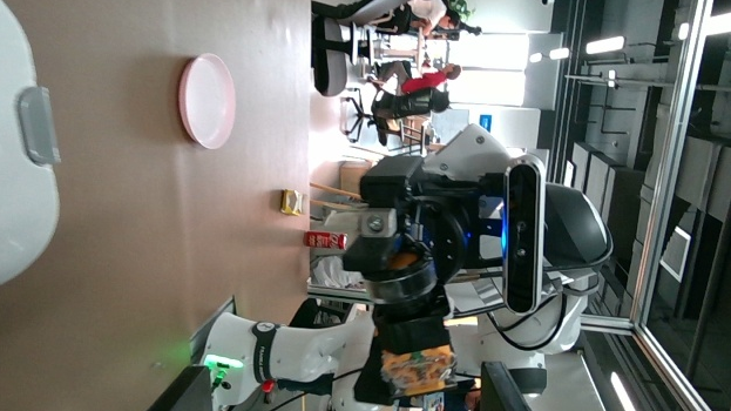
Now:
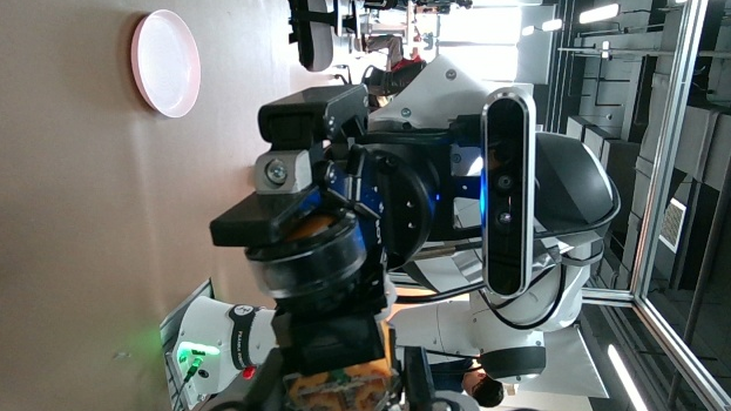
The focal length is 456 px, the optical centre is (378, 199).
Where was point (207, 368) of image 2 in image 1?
[229, 380]
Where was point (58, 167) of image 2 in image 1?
[116, 195]
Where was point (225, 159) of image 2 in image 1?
[251, 184]
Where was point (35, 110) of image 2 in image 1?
[103, 146]
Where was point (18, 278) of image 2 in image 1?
[81, 293]
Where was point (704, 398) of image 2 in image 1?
out of view
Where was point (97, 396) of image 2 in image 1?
[136, 402]
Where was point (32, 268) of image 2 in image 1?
[92, 284]
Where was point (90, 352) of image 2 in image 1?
[133, 362]
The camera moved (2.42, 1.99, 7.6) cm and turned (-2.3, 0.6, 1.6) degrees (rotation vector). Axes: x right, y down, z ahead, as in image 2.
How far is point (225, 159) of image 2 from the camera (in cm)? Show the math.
In image 1: (251, 184)
Lens distortion: small
Without the rotation = (251, 184) rotated by (2.3, -0.6, -1.6) degrees = (245, 169)
Shift in x = 245 - 225 = 20 px
Pixels from centre = 245 - 378 = -133 px
Depth = (focal length * move right - pixels from centre * move ahead) / shift = (456 * 2.42 - (-133) * 7.6) / 20 = (1103.52 - (-1010.8)) / 20 = 2114.32 / 20 = 105.7 cm
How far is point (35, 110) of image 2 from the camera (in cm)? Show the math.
In image 1: (103, 146)
Lens distortion: small
Without the rotation = (103, 146) rotated by (2.3, -0.6, -1.6) degrees = (93, 135)
Shift in x = 93 - 35 = 58 px
Pixels from centre = 93 - 378 = -285 px
Depth = (focal length * move right - pixels from centre * move ahead) / shift = (456 * 2.42 - (-285) * 7.6) / 58 = (1103.52 - (-2166)) / 58 = 3269.52 / 58 = 56.4 cm
